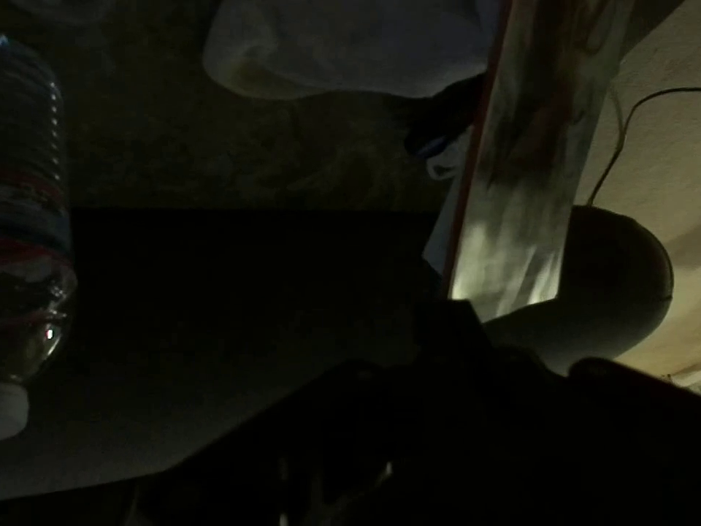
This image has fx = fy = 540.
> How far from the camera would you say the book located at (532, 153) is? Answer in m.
0.180 m or so.
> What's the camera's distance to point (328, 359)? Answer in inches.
The depth is 17.5 in.
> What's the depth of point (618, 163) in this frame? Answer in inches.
It's 59.9 in away.
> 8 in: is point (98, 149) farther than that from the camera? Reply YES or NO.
YES
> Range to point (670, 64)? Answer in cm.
It's 127.0 cm away.
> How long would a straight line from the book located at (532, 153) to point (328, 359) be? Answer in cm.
roughly 30.1 cm
